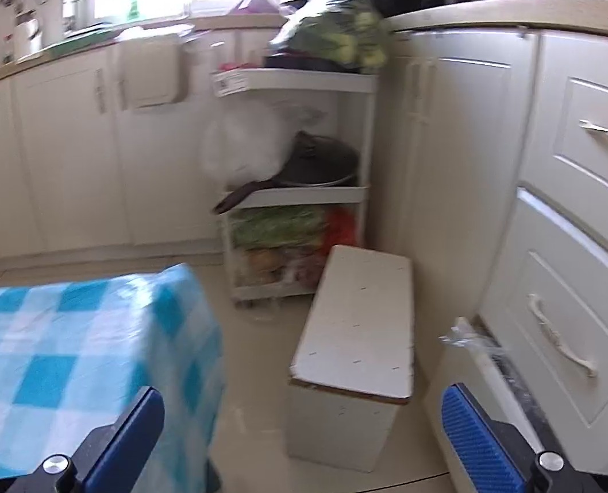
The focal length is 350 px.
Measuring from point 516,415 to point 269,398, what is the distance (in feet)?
1.679

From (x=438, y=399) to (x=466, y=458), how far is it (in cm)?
54.4

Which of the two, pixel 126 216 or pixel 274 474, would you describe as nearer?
pixel 274 474

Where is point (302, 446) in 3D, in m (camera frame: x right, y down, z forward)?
(-0.002, 0.356, 0.560)

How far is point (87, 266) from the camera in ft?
3.645

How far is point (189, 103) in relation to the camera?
897 millimetres

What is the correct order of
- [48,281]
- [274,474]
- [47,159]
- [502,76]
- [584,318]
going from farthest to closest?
[48,281], [47,159], [274,474], [502,76], [584,318]

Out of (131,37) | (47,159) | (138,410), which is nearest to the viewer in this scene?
(138,410)

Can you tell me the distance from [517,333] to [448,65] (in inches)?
18.31

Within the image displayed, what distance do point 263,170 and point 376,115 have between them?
1.188ft

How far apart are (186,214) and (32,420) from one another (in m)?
0.924

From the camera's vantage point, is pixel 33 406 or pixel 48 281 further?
pixel 48 281

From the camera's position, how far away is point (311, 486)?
532 mm

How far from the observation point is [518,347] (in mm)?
399

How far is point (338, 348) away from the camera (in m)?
0.502

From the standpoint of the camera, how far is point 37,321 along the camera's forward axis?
273 mm

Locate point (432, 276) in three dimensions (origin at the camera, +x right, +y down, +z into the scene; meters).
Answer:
(0.253, 0.054, 0.664)

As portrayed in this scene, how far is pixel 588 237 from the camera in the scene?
0.954 feet

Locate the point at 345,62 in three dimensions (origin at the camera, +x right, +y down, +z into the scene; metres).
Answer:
(0.082, -0.379, 0.649)

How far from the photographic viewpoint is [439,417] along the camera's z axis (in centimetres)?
53.7

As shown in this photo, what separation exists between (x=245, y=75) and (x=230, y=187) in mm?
264

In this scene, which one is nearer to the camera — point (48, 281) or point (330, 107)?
point (330, 107)

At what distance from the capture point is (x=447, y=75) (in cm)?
54.9
